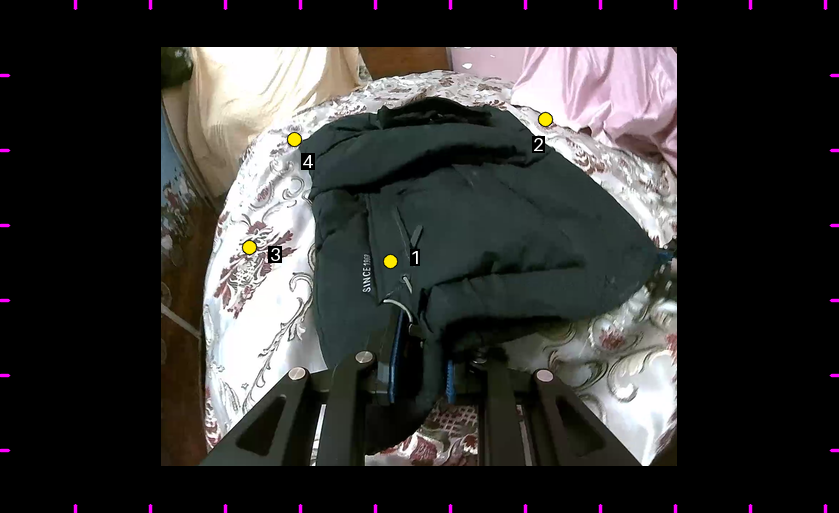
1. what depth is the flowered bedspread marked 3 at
Approximately 266 mm.
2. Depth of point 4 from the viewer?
Approximately 510 mm.
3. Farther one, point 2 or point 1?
Point 2.
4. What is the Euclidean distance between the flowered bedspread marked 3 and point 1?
Approximately 242 mm.
